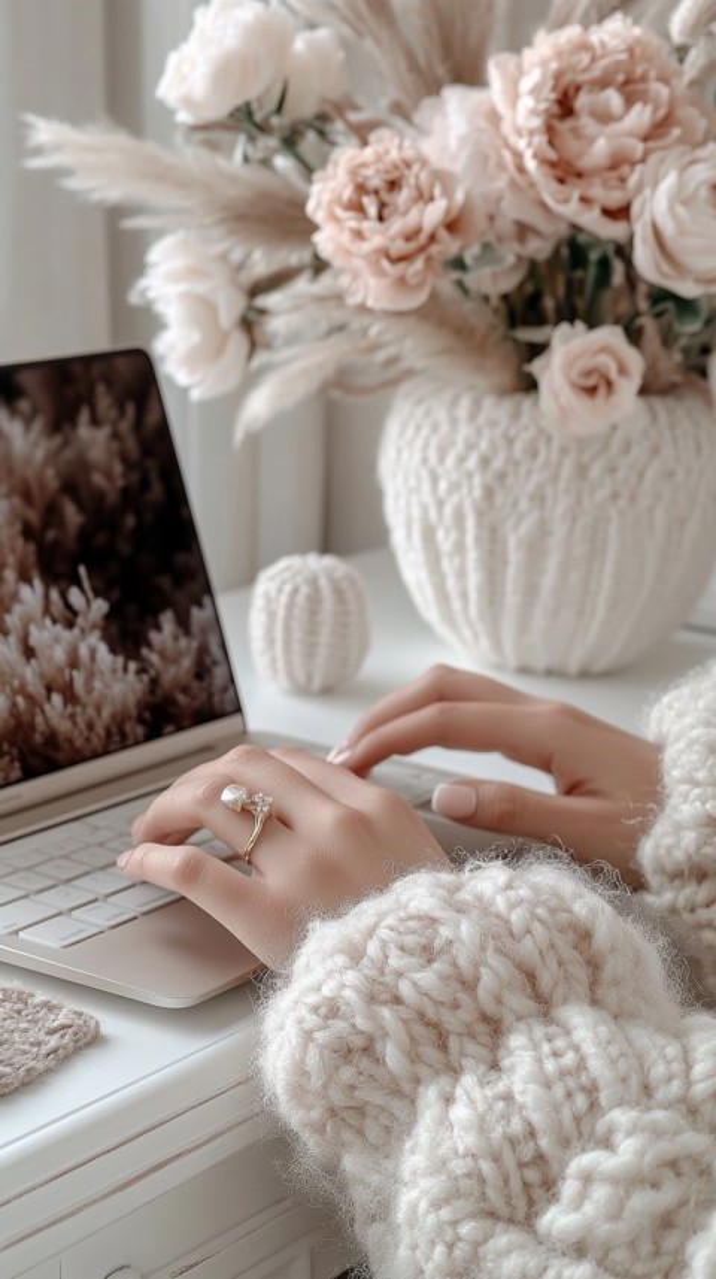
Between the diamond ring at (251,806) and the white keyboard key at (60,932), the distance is 6.9 cm.
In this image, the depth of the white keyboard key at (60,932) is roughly 71.8 cm.
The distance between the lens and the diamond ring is 73.7 cm.
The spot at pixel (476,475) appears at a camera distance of 94.9 cm.
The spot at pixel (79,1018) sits 67.8 cm from the camera.
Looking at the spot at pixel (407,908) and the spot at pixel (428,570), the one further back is the spot at pixel (428,570).
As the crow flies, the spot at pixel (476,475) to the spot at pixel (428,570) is 5.5 cm.
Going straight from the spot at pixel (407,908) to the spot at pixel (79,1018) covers 9.8 cm.
